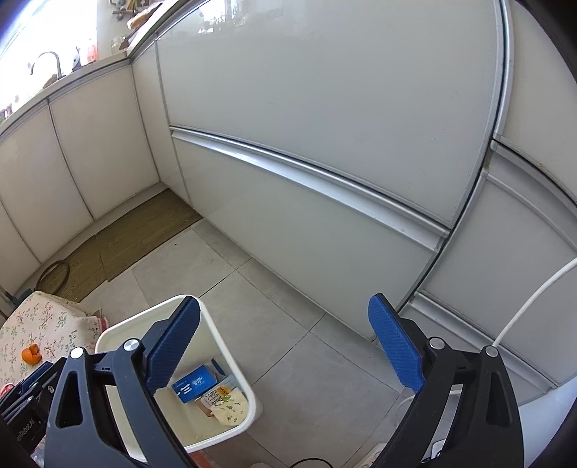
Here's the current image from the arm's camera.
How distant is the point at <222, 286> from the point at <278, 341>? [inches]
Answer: 10 in
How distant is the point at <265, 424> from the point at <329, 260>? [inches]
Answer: 16 in
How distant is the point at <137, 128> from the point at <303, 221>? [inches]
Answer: 36 in
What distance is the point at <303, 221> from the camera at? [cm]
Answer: 37 cm
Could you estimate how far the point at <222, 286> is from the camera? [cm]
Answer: 64 cm
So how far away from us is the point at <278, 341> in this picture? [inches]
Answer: 20 in
